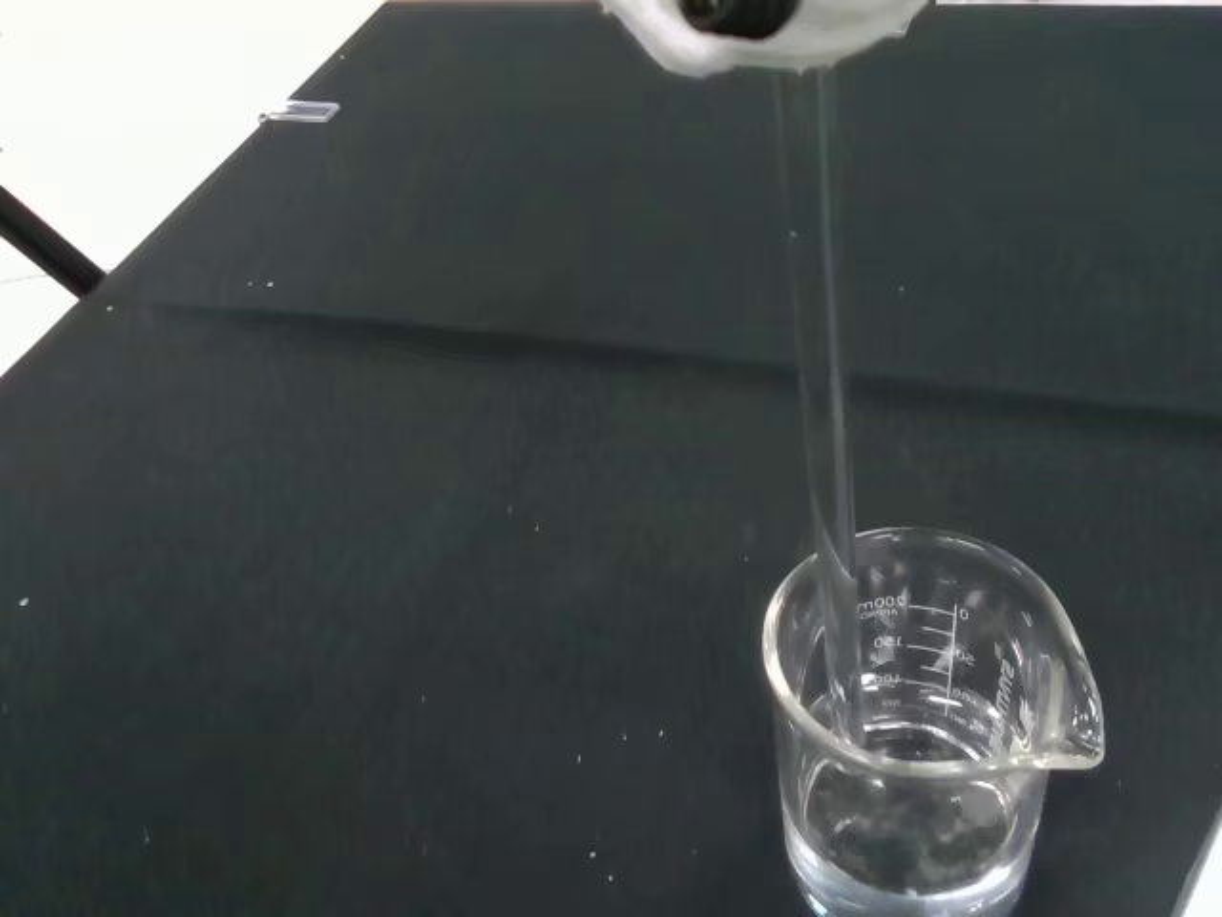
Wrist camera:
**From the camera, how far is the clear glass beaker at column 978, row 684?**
0.301 meters

